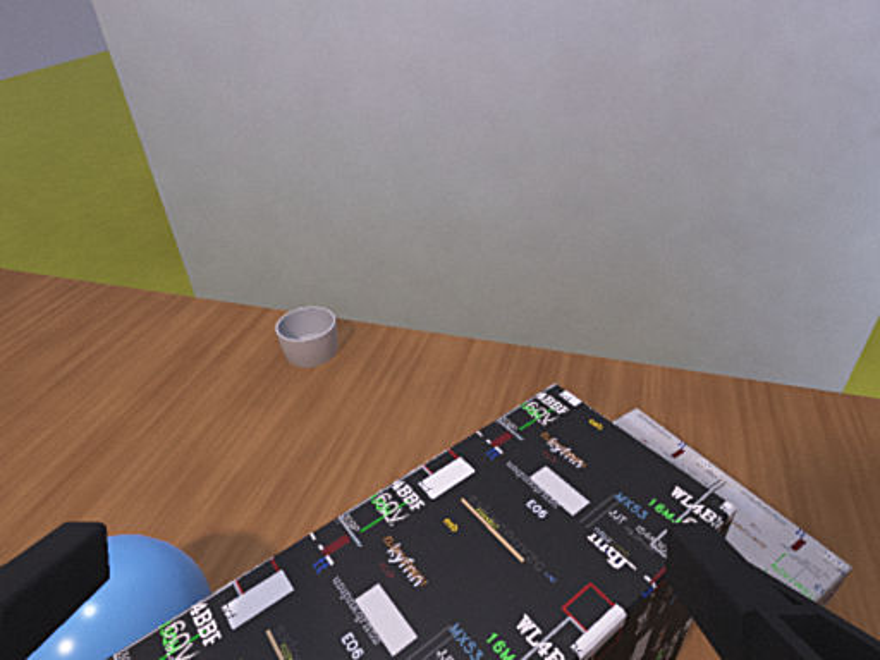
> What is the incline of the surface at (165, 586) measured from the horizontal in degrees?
50°
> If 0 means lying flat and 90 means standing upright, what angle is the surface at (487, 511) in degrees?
0°
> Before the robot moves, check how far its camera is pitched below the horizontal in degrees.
36°
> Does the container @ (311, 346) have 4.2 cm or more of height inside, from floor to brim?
no
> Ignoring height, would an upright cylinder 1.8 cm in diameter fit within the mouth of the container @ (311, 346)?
yes
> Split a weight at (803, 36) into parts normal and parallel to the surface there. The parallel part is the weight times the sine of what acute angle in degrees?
90°
